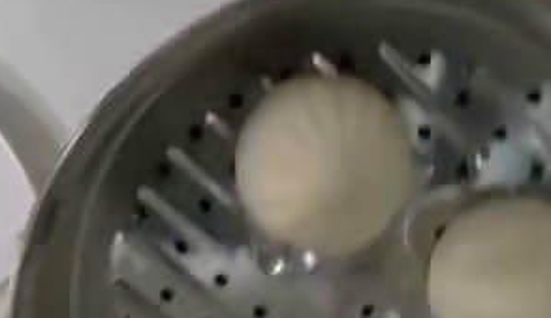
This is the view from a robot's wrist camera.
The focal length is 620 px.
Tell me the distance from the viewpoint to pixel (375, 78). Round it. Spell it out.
Twenty-eight centimetres.
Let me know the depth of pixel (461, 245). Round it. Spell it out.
Twenty-seven centimetres.
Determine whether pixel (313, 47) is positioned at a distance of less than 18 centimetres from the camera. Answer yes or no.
No.
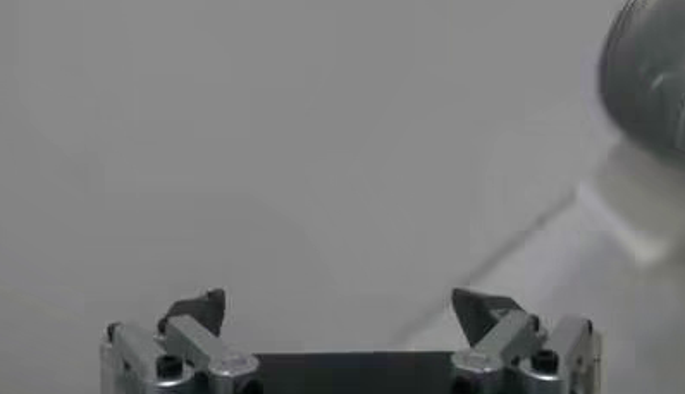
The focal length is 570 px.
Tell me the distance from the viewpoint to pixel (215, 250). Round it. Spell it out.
Sixty-five centimetres.
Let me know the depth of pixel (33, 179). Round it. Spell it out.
Sixty-two centimetres.
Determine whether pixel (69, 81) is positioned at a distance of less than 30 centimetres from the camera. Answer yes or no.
No.
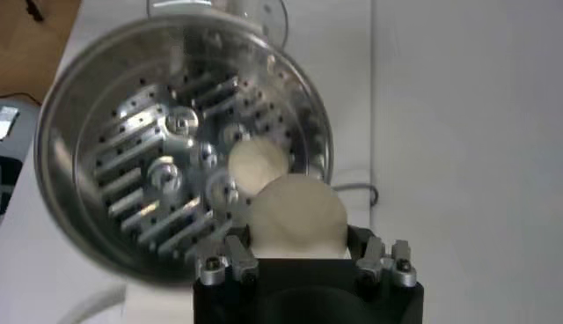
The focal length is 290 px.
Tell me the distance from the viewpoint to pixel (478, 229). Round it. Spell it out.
Sixty-two centimetres.
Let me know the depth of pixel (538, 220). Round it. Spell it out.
Sixty-seven centimetres.
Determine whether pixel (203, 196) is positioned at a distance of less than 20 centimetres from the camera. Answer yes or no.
No.
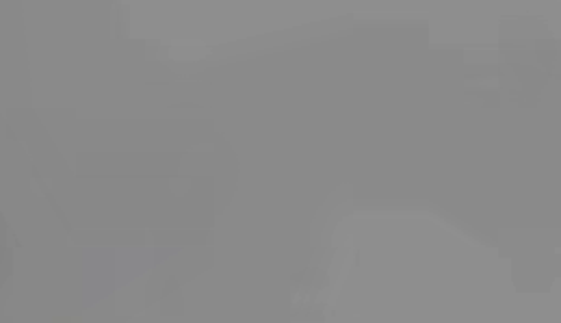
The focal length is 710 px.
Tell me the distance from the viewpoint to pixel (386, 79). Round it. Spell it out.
Fifty-five centimetres.
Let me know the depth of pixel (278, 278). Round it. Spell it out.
Fifty-eight centimetres.
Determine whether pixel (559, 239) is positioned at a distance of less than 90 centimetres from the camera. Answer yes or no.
Yes.
